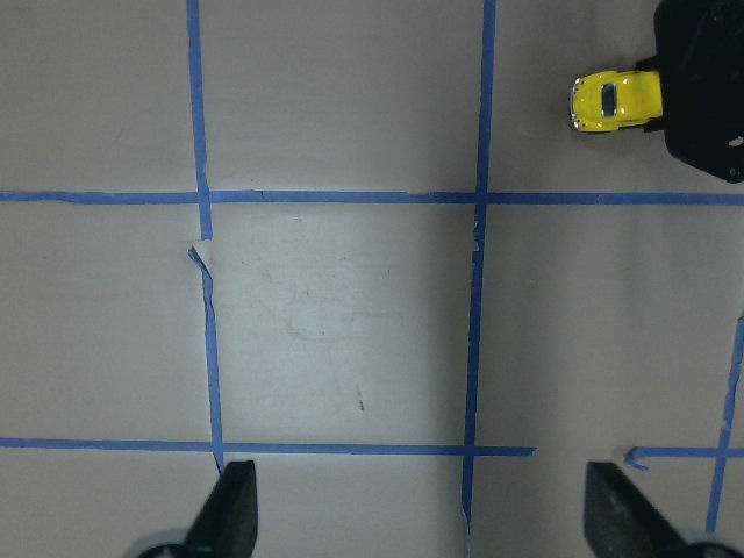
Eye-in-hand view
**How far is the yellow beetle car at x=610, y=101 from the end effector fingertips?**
~0.366 m.

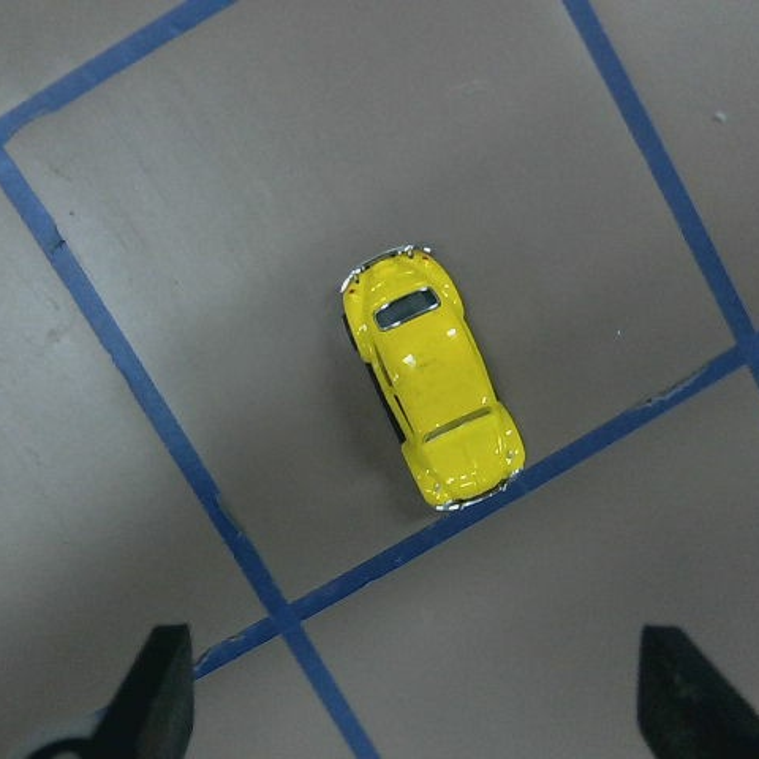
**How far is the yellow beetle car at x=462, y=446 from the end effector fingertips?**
~0.142 m.

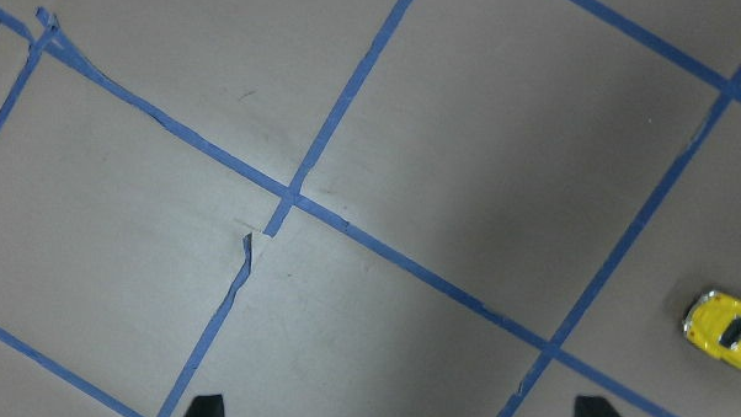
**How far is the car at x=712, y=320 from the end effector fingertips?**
~0.361 m.

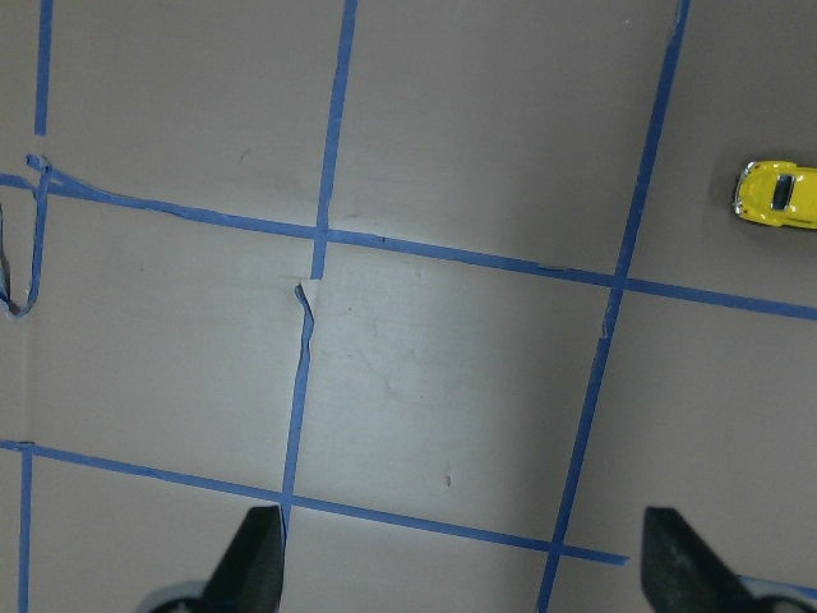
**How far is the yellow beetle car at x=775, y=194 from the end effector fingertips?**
~0.384 m.

